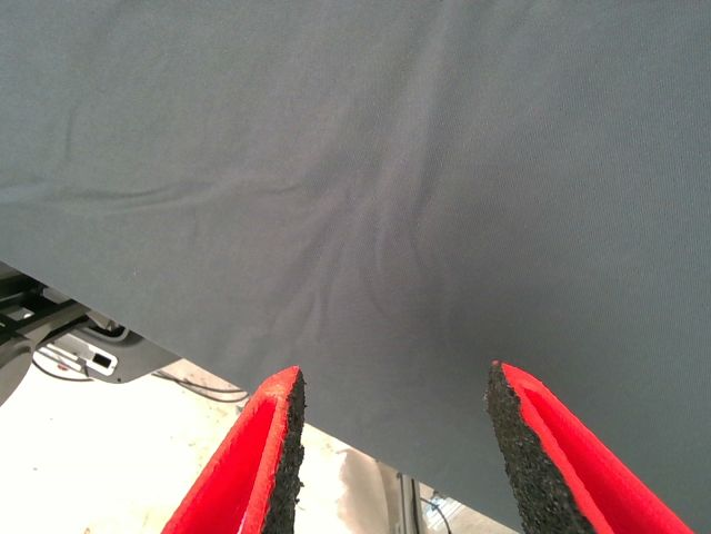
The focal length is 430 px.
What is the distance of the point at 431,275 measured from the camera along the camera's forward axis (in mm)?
250

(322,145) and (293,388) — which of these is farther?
(322,145)

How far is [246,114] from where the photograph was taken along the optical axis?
0.718ft

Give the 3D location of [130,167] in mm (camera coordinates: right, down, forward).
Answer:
(-123, -58, 230)

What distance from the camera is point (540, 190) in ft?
0.76

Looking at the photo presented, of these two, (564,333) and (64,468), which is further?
(64,468)

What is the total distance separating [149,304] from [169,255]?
0.04 m

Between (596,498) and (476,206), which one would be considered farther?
(476,206)

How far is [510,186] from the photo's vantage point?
23.0 centimetres

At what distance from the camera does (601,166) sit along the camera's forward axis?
225 mm

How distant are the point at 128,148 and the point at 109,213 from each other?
3.9 centimetres

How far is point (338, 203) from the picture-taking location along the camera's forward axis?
0.23 meters

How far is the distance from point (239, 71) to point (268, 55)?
0.66 inches

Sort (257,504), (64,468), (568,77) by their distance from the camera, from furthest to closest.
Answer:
1. (64,468)
2. (568,77)
3. (257,504)

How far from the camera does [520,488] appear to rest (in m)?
0.08

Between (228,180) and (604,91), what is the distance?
19.9 centimetres

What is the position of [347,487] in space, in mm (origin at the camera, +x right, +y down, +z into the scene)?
(-26, 533, 1070)

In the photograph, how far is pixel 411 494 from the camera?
3.294ft

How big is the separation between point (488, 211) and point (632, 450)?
0.20 meters

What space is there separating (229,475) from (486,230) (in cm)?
20.2

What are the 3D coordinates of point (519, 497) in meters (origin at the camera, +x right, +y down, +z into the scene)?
(0.031, 0.043, 0.082)

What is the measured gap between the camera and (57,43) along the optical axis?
0.21 meters

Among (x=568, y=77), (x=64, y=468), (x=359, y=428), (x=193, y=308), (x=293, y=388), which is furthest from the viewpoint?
(x=64, y=468)
